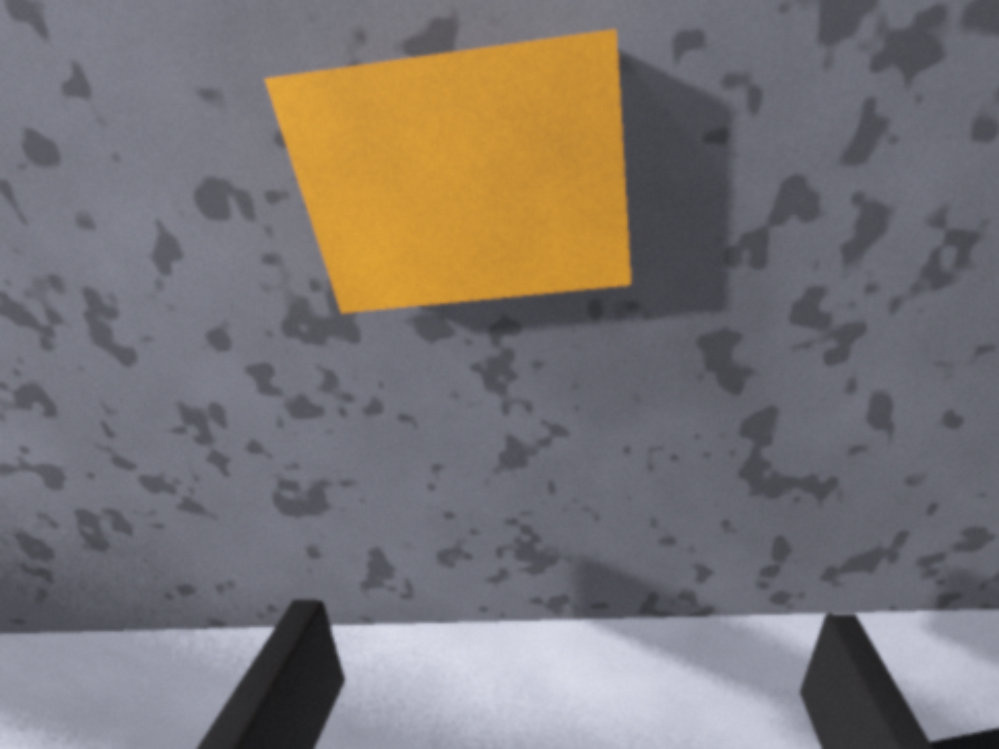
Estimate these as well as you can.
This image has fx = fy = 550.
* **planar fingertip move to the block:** Left 0.7 inches and up 3.2 inches.
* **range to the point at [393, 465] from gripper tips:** 2.6 inches.
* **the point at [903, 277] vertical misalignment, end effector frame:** Up 2.4 inches.
